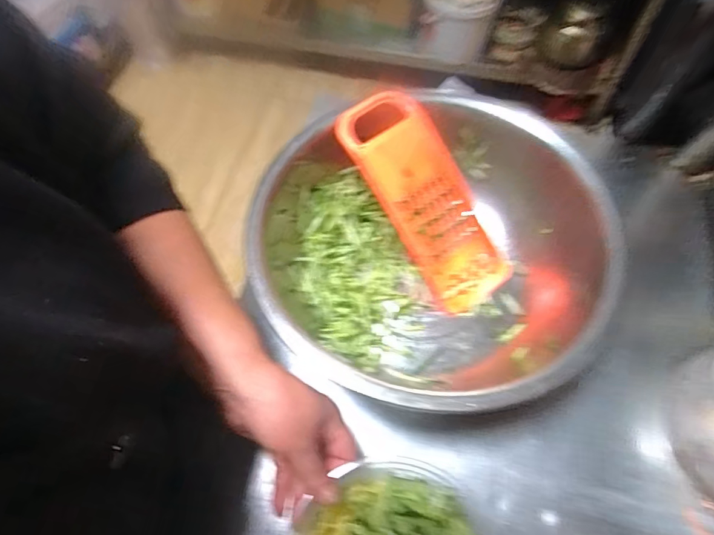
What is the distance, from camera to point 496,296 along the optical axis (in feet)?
1.642

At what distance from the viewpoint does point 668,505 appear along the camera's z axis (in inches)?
15.69

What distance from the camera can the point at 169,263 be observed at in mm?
308

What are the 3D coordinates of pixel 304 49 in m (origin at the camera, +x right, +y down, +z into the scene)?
(-0.213, -0.882, 1.819)

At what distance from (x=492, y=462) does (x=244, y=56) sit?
176.8 centimetres

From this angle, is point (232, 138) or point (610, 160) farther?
point (232, 138)

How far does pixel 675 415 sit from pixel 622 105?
4.611 ft

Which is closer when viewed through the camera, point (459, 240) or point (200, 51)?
point (459, 240)

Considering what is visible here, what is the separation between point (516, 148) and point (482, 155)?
3.9 cm

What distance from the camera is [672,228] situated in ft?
1.915

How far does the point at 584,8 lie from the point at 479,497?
1595 millimetres

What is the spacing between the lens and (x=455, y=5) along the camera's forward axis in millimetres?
1450

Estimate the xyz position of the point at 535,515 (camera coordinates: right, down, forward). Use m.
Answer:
(0.159, 0.222, 0.401)

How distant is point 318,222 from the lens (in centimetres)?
50.3

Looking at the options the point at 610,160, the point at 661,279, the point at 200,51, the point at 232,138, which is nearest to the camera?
the point at 661,279

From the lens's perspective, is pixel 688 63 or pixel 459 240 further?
pixel 688 63

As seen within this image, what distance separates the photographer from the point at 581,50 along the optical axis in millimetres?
1516

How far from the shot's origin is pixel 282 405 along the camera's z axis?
321mm

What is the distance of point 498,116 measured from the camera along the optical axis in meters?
0.485

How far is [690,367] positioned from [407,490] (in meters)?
0.321

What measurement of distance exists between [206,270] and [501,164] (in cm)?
34.6

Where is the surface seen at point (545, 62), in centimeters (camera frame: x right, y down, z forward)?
(66.5, -72.2, 158.4)

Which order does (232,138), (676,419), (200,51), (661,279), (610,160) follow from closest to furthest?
(676,419), (661,279), (610,160), (200,51), (232,138)
